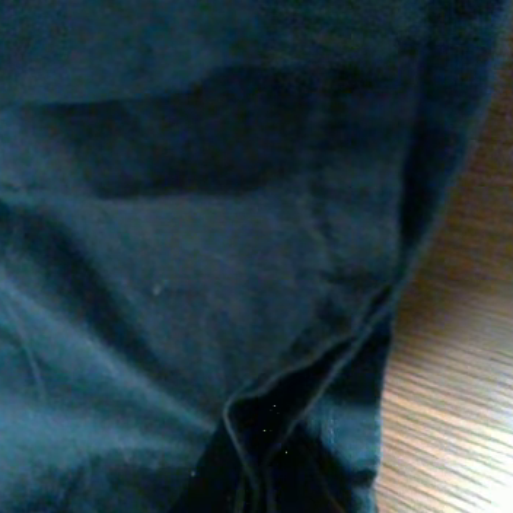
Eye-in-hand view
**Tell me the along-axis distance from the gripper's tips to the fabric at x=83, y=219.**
About 1.3 in along the axis.

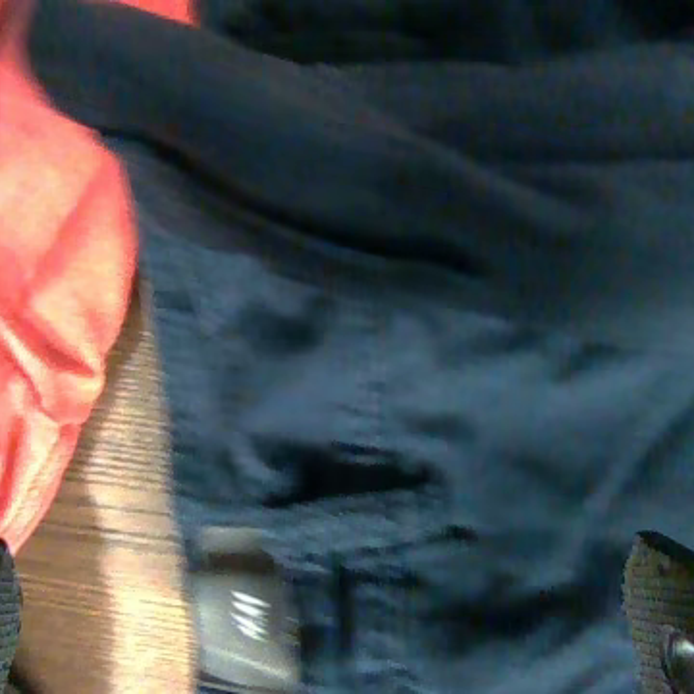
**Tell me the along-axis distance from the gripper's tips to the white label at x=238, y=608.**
About 2.6 in along the axis.

